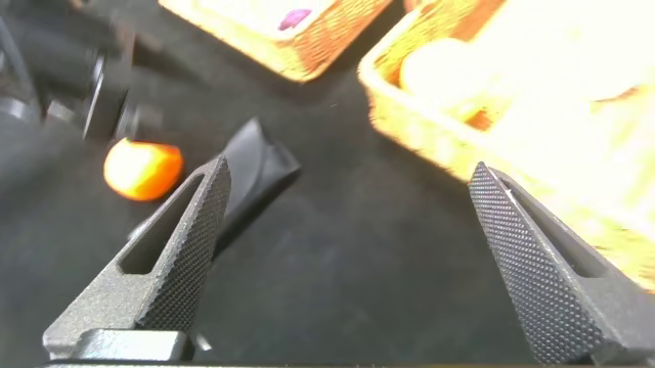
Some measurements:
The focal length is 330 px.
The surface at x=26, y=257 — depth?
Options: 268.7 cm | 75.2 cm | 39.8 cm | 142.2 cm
39.8 cm

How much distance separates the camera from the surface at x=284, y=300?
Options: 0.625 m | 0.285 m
0.285 m

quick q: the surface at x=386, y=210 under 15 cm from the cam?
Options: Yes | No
No

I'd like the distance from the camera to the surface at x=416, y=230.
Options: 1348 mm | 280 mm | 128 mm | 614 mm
280 mm

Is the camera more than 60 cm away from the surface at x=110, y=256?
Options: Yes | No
No

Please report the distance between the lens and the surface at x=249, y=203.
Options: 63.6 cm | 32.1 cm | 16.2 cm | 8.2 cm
32.1 cm

